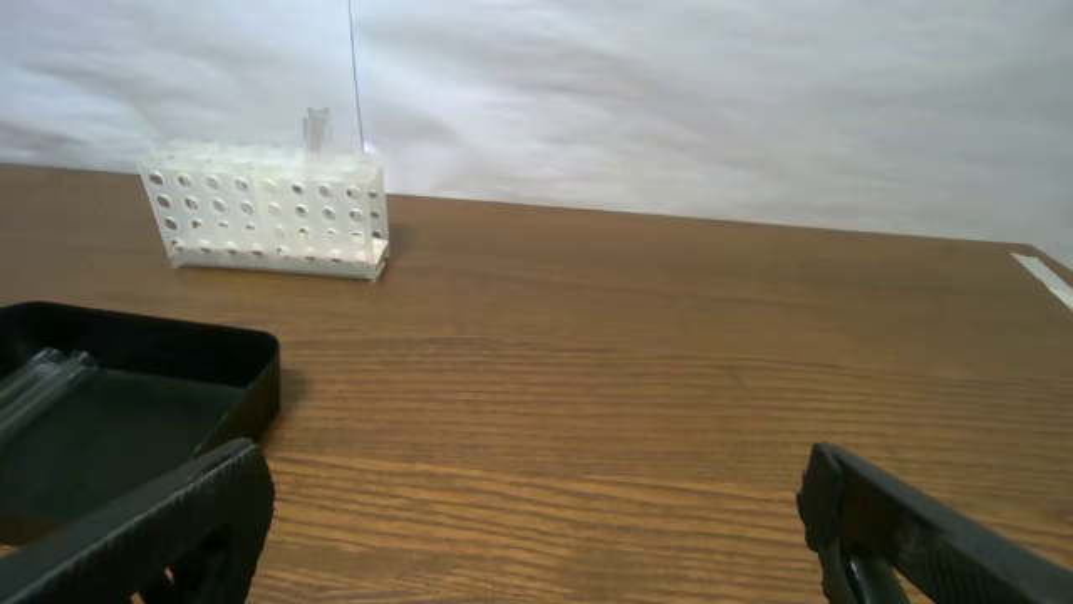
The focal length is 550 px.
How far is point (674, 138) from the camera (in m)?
0.59
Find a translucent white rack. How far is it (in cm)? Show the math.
Position in the image: (270, 208)
Edge pixels: (145, 182), (384, 198)
Span in pixels = sqrt((384 - 145)^2 + (198 - 182)^2) = 240 px
Real span: about 18.7 cm
Distance from the camera = focal length * real span / span in pixels = 550 * 18.7 / 240 = 42.9 cm
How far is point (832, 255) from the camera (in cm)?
57.6
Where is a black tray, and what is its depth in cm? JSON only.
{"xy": [180, 393], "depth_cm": 34.1}
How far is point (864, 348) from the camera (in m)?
0.44
